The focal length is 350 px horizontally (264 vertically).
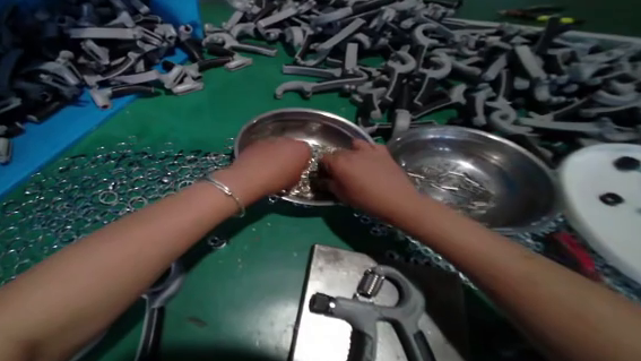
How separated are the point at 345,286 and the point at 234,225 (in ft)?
0.480

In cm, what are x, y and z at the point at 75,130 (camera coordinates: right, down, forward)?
(-37.4, -9.6, 46.4)

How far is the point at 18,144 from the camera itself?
0.427m

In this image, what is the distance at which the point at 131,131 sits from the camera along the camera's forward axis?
497 mm

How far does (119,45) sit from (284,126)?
363 millimetres

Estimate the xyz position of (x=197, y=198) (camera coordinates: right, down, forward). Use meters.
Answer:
(-0.104, 0.021, 0.290)

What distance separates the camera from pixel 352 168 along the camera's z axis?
39.9 cm

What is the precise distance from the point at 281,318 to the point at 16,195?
15.03 inches

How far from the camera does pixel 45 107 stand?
0.463m

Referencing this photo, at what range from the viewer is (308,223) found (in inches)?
17.99

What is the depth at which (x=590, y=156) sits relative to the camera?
564 millimetres

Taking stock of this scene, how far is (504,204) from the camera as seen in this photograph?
0.481m

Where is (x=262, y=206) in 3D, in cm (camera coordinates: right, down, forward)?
(-7.7, 4.3, 45.5)

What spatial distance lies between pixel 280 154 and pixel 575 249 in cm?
33.6

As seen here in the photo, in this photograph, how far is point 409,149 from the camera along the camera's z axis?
521 mm

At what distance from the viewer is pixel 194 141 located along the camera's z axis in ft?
1.677
